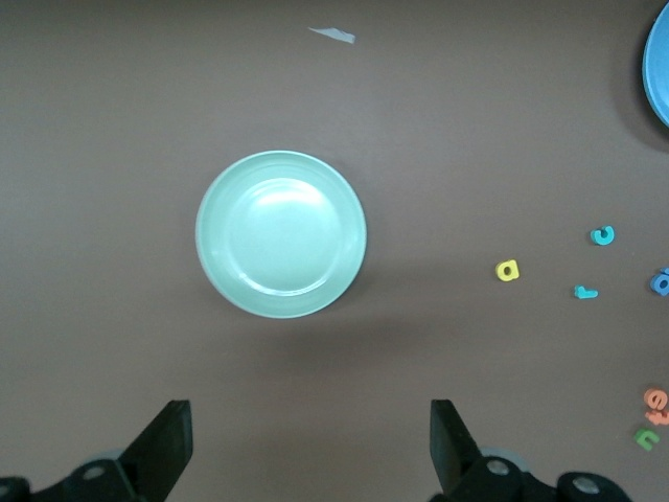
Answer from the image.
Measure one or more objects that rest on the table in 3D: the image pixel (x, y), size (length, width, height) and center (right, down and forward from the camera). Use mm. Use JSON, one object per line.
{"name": "mint green plate", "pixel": [279, 233], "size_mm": [193, 193, 23], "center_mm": [-63, -19, 490]}

